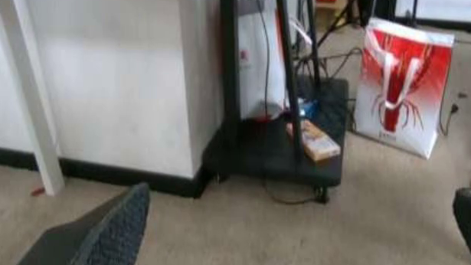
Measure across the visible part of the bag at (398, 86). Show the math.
Real size ≈ 27.7 cm
Edge pixels: (360, 80), (443, 95)
Apparent size = √((443 - 360)² + (95 - 80)²) = 84 px
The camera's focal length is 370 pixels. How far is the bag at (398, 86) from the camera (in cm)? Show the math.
Depth = focal length × real size / apparent size = 370 × 27.7 / 84 = 122.0 cm
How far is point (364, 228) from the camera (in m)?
1.009
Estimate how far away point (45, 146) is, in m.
1.065
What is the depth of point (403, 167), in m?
1.243
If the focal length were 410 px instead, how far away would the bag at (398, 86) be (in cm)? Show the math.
Depth = focal length × real size / apparent size = 410 × 27.7 / 84 = 135.2 cm
